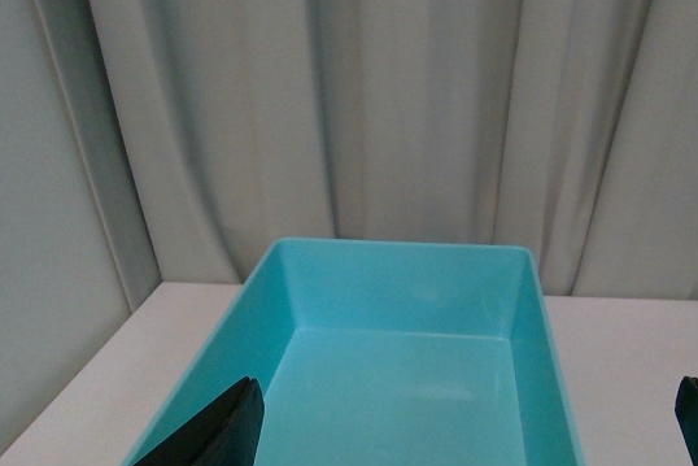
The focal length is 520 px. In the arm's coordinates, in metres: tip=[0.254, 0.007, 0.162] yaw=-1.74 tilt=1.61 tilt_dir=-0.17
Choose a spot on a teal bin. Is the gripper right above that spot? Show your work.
Teal bin: at (404, 247)
Going straight down, the gripper lands: below the picture
Offset right in the picture: about -0.014 m
Offset up in the picture: about 0.351 m
Picture right, in the arm's axes = (cos(yaw), sin(yaw)) = (cos(-1.74), sin(-1.74)) = (-0.168, -0.986)
Picture up, in the arm's axes = (-sin(yaw), cos(yaw)) = (0.986, -0.168)
Move = offset right * picture right + offset up * picture up = -0.014 * (-0.168, -0.986) + 0.351 * (0.986, -0.168) = (0.348, -0.045) m
Target = tip + move = (0.254, 0.007) + (0.348, -0.045) = (0.602, -0.038) m
Length of the move = sqrt(0.348^2 + (-0.045)^2) = 0.351 m
Lined up (within 0.02 m)? 0.351 >= 0.02, so no
